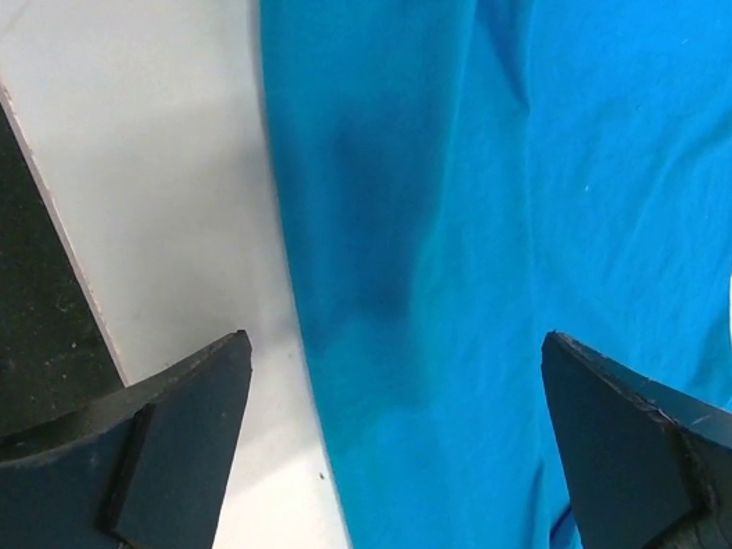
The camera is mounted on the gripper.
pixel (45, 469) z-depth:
0.07 metres
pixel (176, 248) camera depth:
0.15 metres
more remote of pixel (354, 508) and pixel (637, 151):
Pixel (637, 151)
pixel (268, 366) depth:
0.17 metres
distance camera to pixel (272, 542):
0.19 metres
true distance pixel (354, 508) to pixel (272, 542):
0.03 metres
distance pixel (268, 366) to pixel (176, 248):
0.05 metres
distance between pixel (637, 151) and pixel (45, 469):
0.28 metres
